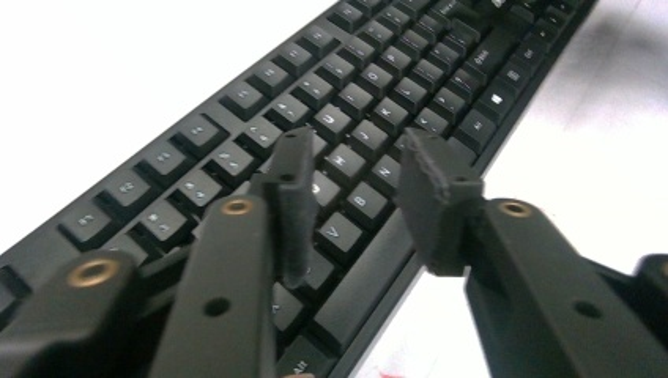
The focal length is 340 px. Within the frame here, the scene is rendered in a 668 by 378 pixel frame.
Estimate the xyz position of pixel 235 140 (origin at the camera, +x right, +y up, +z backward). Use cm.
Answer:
(-4.5, 2.2, -15.7)

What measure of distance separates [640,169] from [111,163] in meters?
0.289

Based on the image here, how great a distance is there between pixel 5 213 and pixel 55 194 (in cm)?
2.0

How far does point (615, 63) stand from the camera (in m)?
0.239

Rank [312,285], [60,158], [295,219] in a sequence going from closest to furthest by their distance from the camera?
[295,219] < [312,285] < [60,158]

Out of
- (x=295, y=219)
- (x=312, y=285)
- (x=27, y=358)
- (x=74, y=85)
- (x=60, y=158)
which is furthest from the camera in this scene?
(x=74, y=85)

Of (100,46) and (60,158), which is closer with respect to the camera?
(60,158)

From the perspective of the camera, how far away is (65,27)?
204 millimetres

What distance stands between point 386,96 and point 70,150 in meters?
0.160

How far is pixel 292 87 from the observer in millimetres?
175

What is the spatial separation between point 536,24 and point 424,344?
0.692 ft

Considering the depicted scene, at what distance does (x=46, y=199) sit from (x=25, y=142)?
36mm

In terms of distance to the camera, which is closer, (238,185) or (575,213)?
(238,185)

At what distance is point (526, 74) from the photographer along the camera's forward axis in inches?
7.76

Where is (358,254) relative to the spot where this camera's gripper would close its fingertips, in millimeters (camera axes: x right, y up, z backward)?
(5, -32, -36)

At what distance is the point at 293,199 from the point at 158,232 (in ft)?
0.261

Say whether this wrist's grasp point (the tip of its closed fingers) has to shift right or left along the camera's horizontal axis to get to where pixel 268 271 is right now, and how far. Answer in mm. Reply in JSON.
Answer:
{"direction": "left", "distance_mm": 17}

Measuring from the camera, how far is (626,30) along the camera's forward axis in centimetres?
25.8

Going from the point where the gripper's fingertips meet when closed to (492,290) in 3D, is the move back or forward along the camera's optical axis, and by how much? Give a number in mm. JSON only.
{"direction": "back", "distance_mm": 34}

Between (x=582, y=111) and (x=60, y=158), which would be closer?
(x=60, y=158)

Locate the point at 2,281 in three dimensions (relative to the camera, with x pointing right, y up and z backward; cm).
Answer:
(-11.8, -3.3, -12.1)

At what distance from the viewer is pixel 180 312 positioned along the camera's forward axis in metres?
0.053

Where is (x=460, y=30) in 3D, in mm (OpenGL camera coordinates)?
(77, 96, -206)

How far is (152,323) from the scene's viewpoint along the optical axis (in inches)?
2.46

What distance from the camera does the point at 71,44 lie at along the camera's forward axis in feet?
0.650

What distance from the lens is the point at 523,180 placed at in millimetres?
187

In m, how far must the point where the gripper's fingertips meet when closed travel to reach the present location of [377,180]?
0.050
